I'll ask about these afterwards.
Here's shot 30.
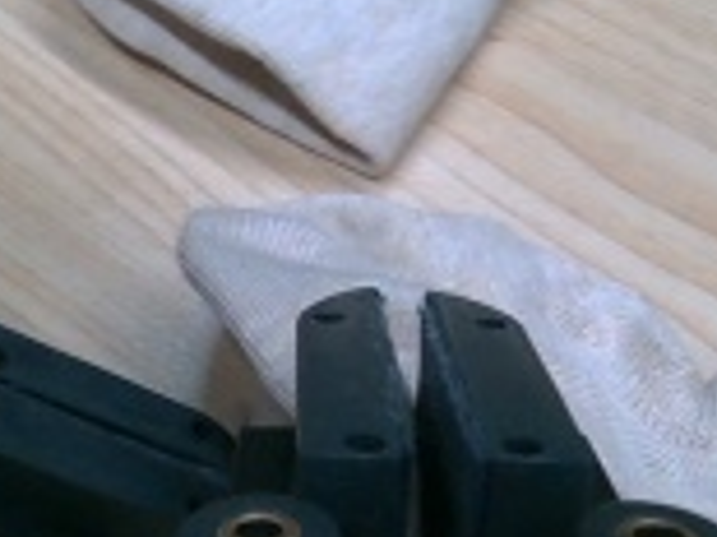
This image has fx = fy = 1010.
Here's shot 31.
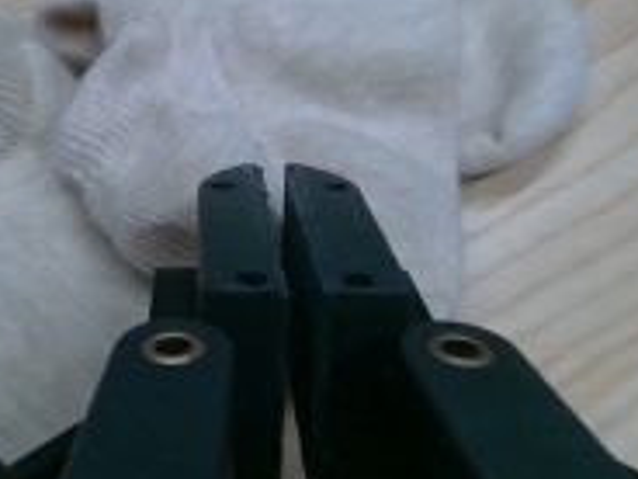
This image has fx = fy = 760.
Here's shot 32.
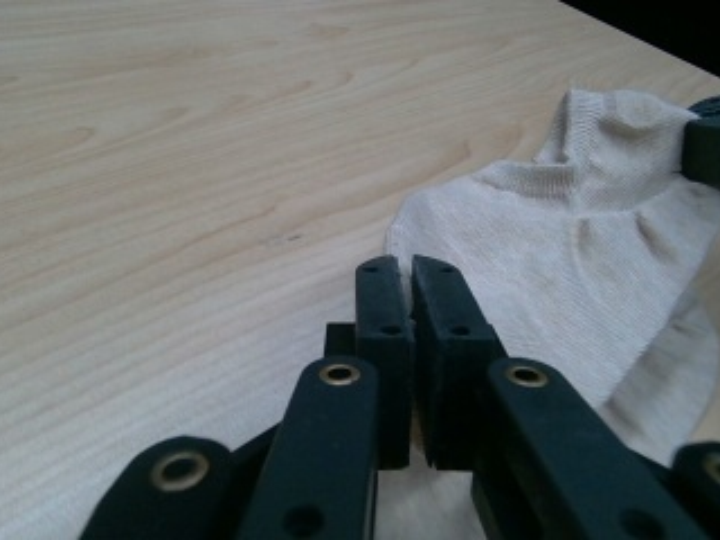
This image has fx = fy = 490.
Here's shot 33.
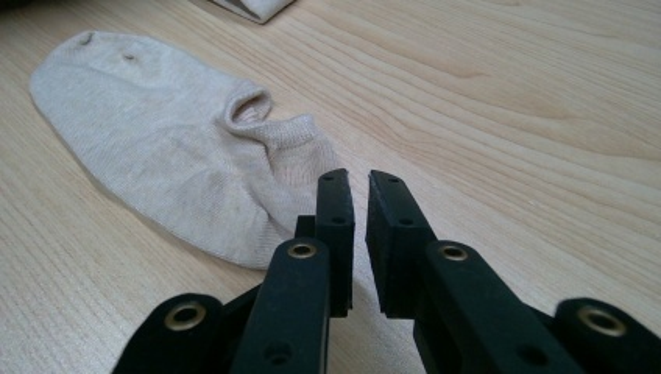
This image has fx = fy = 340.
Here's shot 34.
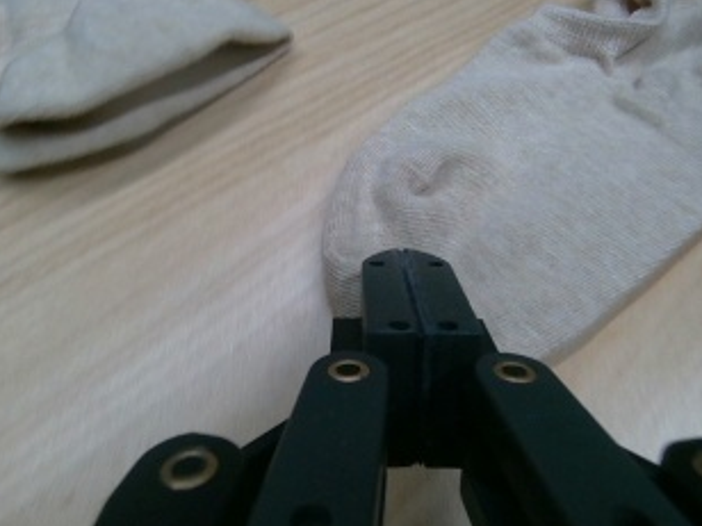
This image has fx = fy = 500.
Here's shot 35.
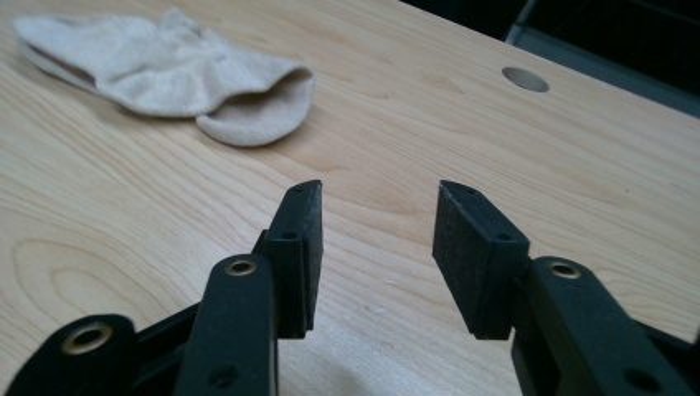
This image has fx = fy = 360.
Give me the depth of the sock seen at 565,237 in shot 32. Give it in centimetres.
15.7
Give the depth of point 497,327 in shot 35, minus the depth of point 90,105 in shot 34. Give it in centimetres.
-4.5
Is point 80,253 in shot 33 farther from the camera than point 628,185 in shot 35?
no
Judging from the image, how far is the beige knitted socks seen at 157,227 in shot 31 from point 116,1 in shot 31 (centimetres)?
4.9
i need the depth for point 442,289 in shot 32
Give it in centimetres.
9.0
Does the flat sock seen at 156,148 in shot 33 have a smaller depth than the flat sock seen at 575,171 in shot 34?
no
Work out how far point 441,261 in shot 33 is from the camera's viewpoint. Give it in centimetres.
6.5
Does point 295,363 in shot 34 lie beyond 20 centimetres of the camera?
no
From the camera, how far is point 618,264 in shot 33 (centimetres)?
12.6
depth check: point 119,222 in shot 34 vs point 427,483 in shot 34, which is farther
point 119,222 in shot 34
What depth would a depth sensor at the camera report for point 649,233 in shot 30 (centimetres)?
17.4
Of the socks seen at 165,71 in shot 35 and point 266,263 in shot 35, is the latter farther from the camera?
no
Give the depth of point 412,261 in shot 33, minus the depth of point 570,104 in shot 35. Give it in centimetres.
-26.0
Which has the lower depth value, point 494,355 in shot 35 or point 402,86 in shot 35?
point 494,355 in shot 35
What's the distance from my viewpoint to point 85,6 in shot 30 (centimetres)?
19.6
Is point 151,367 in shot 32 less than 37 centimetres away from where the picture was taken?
yes
